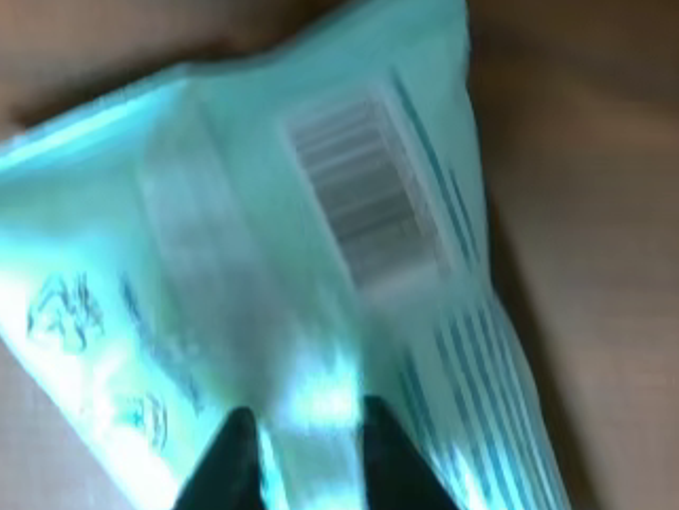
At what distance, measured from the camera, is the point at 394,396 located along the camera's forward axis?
108 mm

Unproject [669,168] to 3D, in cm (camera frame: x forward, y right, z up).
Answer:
(11.4, 5.3, 1.4)

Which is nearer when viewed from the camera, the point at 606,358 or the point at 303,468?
the point at 303,468

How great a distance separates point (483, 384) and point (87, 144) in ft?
0.242

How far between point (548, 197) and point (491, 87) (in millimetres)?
21

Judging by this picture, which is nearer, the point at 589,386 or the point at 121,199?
the point at 121,199

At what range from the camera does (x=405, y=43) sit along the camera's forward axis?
0.103m

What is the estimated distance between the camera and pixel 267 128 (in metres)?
0.101

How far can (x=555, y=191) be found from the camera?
0.115 metres

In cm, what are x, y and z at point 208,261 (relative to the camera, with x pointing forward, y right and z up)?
(10.3, -2.0, -0.1)

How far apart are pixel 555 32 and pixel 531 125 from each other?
0.048 feet

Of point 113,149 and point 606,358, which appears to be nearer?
point 113,149

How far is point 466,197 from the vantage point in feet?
0.358

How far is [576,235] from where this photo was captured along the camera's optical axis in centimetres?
11.8

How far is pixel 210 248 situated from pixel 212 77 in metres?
0.027

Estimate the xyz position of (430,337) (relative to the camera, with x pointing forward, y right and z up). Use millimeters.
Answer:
(110, 14, -13)

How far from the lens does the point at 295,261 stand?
104mm

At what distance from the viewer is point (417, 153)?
0.104m

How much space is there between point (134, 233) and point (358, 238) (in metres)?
0.034

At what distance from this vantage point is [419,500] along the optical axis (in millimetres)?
69

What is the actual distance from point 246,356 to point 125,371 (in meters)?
0.019
